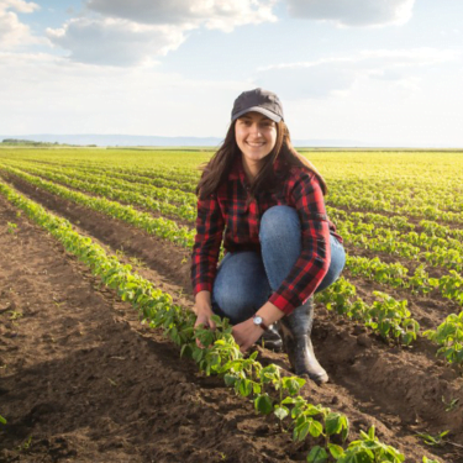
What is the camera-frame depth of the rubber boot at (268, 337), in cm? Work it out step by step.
Edges: (275, 325), (275, 352)
Actual size parallel to the image plane ≈ 22.4 cm
Size in pixels = 352 - 325 = 27 px
Focal length ≈ 540 px
Depth = focal length × actual size / size in pixels = 540 × 22.4 / 27 = 448.0 cm
